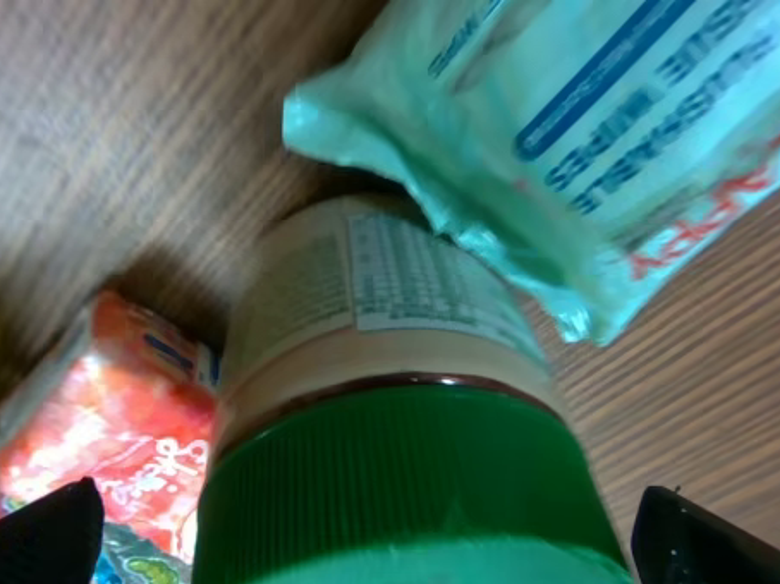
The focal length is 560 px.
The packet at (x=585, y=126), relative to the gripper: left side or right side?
For the packet at (x=585, y=126), it's right.
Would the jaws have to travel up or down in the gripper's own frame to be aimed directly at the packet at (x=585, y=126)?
It's up in the gripper's frame.
